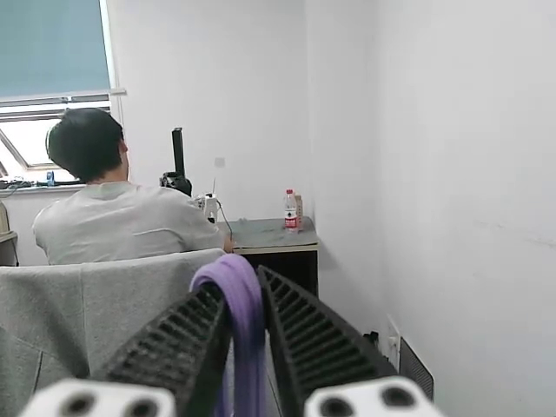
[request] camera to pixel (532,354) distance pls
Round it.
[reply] About 76cm from the camera.
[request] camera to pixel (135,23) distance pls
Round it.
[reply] About 210cm from the camera.
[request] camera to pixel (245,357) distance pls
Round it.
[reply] About 13cm from the camera.
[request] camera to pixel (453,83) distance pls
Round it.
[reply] About 101cm from the camera.
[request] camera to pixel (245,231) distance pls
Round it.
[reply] About 199cm from the camera.
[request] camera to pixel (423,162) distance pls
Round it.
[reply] About 121cm from the camera.
